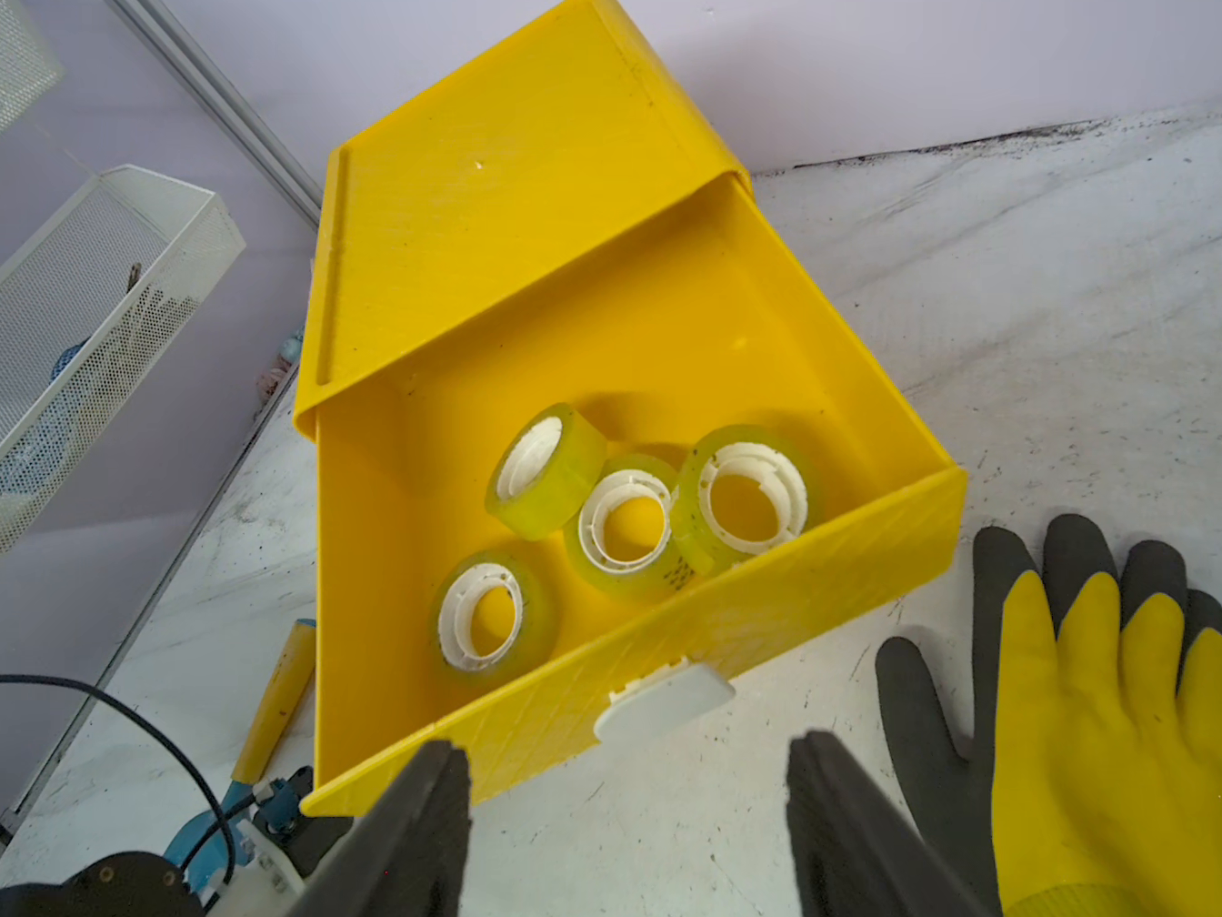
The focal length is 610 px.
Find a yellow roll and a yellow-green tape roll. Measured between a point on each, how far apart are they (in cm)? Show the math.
Yellow roll: pixel (737, 451), depth ≈ 20.1 cm
Yellow-green tape roll: pixel (550, 467), depth ≈ 21.5 cm
Gap in the image plane ≈ 6.3 cm
Depth gap = 21.5 - 20.1 = 1.4 cm
Distance = sqrt(gap in the image plane^2 + depth gap^2) = sqrt(6.3^2 + 1.4^2) = 6.5 cm
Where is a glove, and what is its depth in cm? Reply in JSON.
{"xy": [1089, 823], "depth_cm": 23.1}
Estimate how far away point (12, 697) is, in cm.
54.0
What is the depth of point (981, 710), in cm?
26.4
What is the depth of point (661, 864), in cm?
30.5
